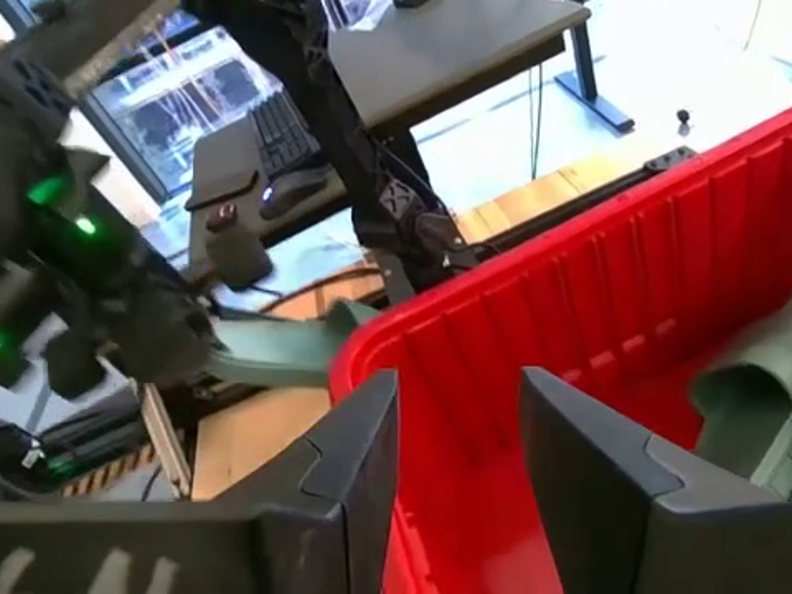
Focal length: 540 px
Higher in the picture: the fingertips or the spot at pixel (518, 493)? the fingertips
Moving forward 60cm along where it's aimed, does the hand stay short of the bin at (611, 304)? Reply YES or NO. NO
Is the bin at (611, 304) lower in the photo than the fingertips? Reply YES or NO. NO
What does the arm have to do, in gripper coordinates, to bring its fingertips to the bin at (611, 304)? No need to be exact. 0.15m right; 0.11m down; 0.32m forward
